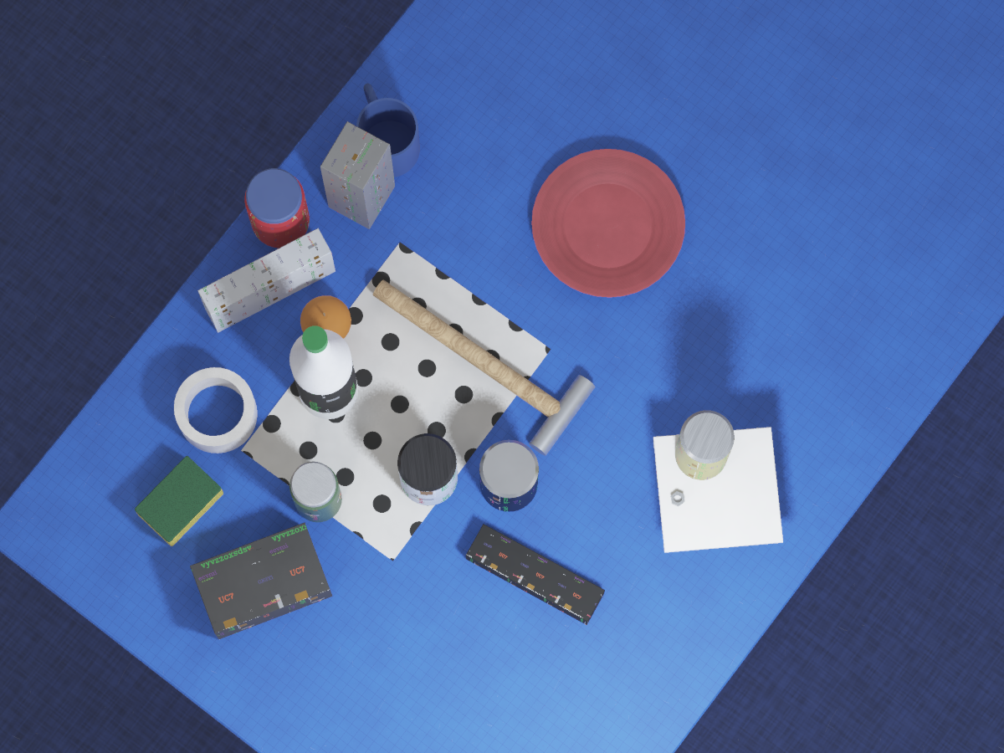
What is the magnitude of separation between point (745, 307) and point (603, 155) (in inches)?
10.71

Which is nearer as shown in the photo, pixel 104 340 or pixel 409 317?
pixel 409 317

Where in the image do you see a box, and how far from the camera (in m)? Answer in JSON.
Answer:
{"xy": [261, 581], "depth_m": 3.807}

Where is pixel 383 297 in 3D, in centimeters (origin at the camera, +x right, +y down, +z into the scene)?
(-15.3, -10.2, 392.4)

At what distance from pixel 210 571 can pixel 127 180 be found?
4.233 feet

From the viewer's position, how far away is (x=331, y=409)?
3.856m

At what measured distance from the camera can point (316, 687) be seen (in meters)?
3.840

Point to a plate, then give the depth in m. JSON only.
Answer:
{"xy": [608, 222], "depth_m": 3.965}

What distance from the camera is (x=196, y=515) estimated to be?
3856 mm

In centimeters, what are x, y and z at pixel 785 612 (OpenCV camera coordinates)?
(44.7, 37.2, 479.4)

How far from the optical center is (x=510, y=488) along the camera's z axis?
12.411 ft

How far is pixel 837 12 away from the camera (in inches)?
158.69

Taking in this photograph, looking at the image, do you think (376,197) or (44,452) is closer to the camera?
(376,197)

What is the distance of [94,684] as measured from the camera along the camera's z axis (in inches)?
187.75

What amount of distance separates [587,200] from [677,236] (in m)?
0.127

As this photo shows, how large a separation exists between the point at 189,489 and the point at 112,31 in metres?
1.367

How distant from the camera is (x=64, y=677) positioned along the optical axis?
15.654ft

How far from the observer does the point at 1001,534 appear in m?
4.820
